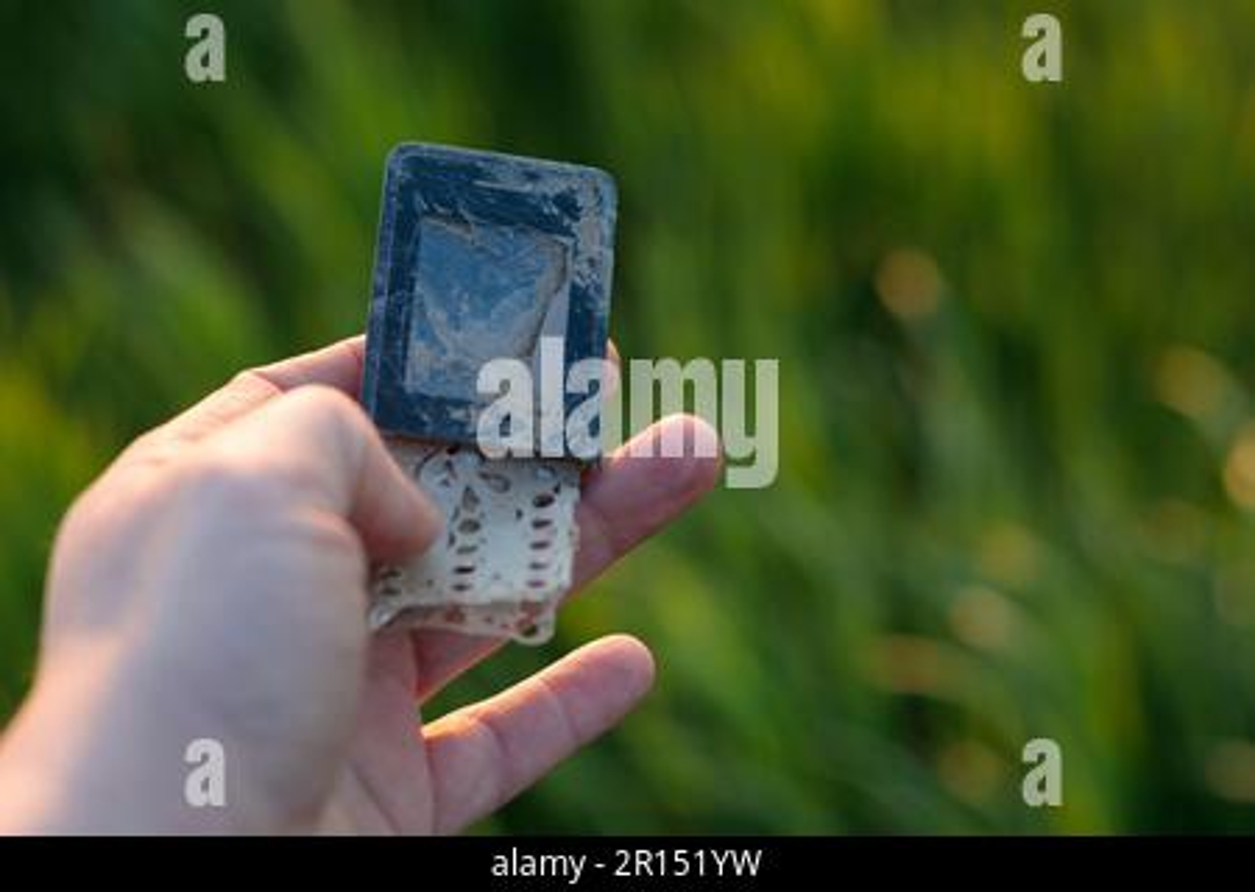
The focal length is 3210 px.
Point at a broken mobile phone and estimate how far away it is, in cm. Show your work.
Pixel: (469, 358)
Endpoints: (481, 631), (492, 157)
Span in pixels = sqrt((492 - 481)^2 + (631 - 157)^2) = 474 px
Physical span ≈ 9.0 cm
Depth = focal length * physical span / span in pixels = 3210 * 9.0 / 474 = 60.9 cm
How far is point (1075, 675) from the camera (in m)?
0.691
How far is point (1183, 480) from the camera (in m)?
0.778
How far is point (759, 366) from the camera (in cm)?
77.4
